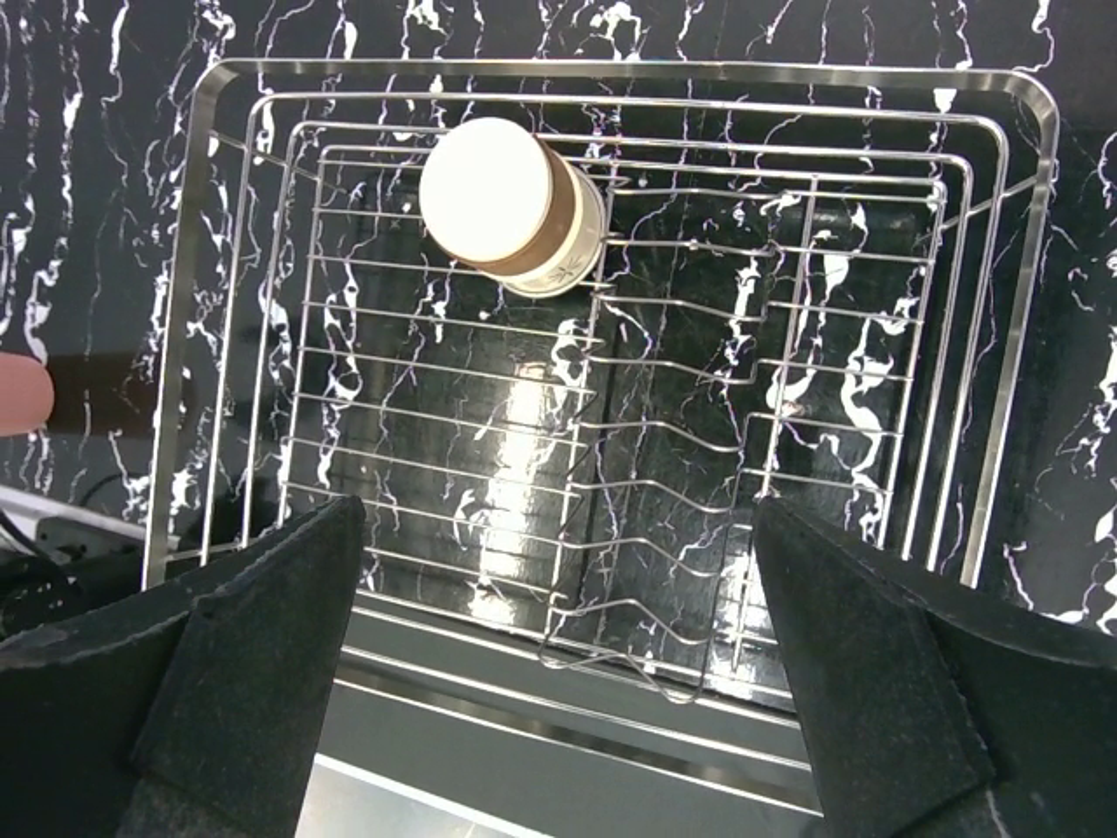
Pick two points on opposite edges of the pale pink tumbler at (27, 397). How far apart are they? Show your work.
Actual size ≈ 5.7 cm
Edge pixels: (27, 357), (27, 432)
Size in pixels = 432 - 357 = 75 px
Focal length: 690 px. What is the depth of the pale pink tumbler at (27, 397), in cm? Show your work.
Distance = focal length × actual size / size in pixels = 690 × 5.7 / 75 = 52.4 cm
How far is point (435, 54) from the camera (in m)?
0.438
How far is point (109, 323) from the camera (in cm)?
51.4
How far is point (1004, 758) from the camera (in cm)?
6.7
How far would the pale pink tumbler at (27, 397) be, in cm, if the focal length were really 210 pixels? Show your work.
Distance = focal length × actual size / size in pixels = 210 × 5.7 / 75 = 16.0 cm
